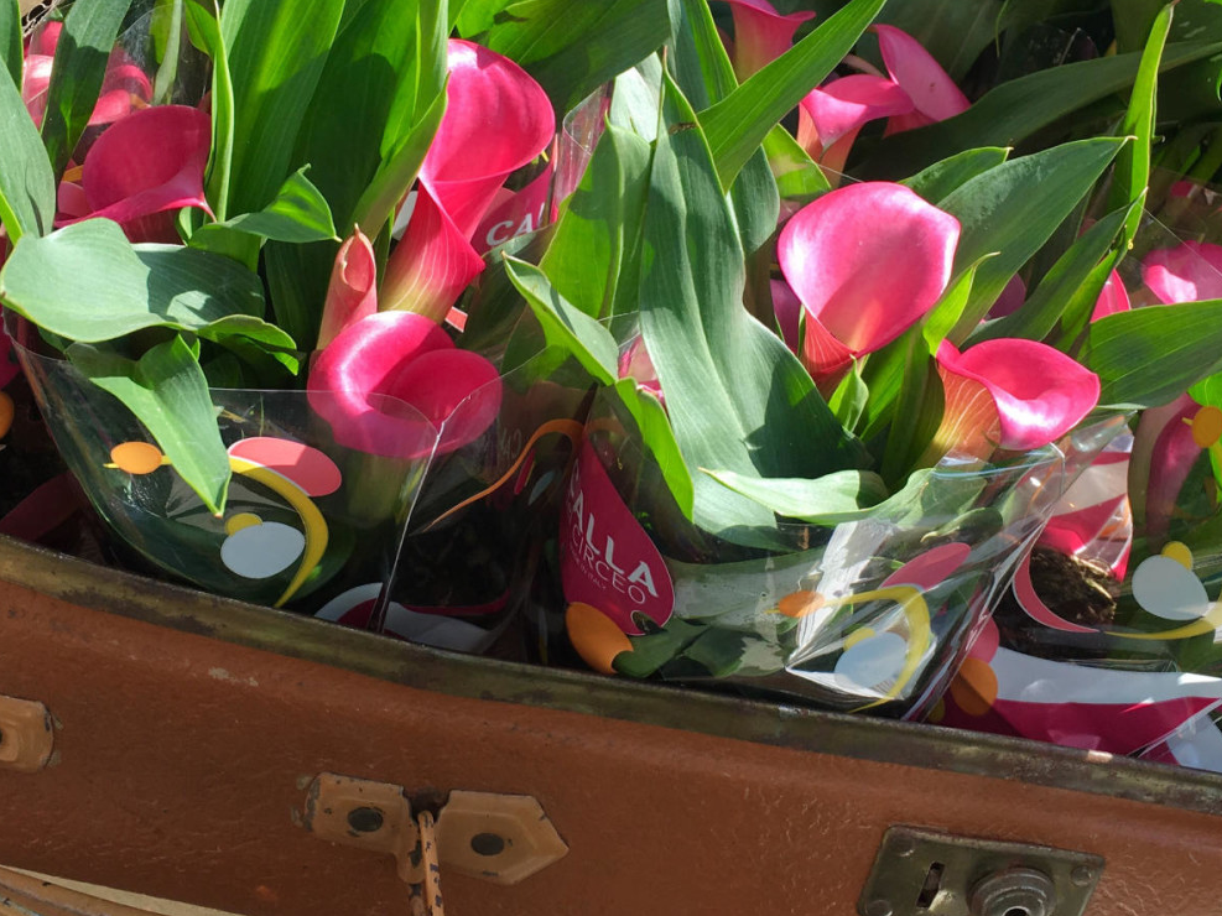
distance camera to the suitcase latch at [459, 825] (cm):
52.2
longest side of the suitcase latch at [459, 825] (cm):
6.7
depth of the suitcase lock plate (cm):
52.8
